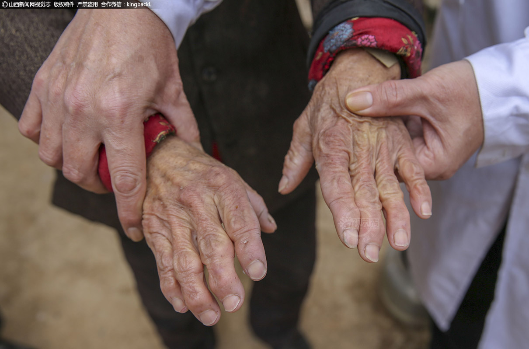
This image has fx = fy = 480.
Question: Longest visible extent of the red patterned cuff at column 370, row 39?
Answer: 3.9 in

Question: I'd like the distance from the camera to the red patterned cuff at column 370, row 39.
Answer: 18.4 in

